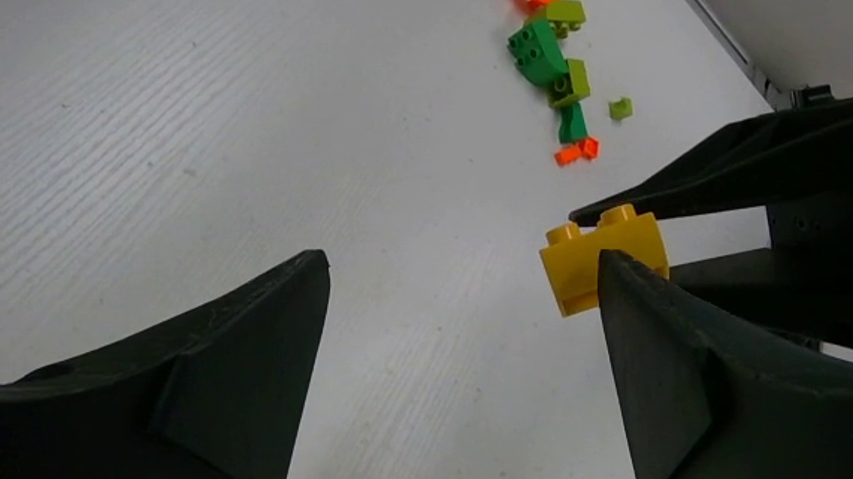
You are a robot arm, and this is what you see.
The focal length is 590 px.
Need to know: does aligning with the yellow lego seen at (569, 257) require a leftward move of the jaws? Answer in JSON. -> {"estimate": false}
